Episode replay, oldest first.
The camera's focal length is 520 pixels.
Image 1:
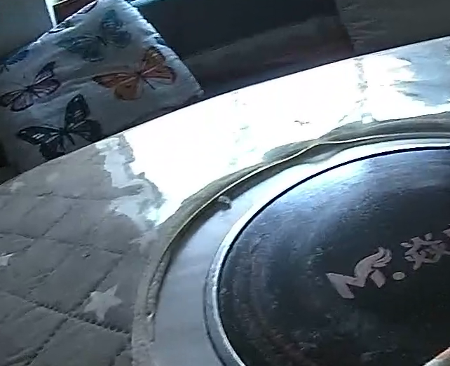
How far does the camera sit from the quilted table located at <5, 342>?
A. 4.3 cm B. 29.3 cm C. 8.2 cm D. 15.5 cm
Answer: B
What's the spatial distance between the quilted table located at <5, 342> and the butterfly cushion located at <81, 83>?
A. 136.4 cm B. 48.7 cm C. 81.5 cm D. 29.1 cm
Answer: A
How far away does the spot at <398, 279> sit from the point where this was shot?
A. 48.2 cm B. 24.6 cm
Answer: B
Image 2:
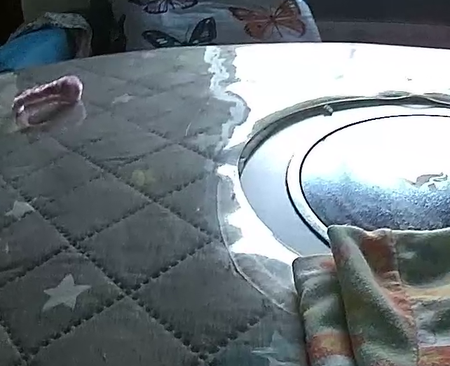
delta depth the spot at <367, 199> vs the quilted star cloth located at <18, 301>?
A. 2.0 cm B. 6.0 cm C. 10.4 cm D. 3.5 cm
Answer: B
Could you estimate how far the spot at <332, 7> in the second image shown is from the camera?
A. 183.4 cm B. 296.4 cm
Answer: A
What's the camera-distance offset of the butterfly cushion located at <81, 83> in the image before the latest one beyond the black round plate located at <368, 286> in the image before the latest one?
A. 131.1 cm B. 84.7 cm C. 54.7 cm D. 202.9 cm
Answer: A
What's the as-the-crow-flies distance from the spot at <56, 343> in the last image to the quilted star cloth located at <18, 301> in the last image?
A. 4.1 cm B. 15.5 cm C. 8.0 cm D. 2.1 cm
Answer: A
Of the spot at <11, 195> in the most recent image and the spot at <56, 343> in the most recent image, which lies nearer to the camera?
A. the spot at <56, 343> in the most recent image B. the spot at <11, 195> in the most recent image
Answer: A
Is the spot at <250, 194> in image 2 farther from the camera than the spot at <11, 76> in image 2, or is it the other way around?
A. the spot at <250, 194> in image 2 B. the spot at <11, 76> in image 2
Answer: B
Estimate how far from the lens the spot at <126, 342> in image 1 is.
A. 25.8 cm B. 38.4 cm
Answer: A
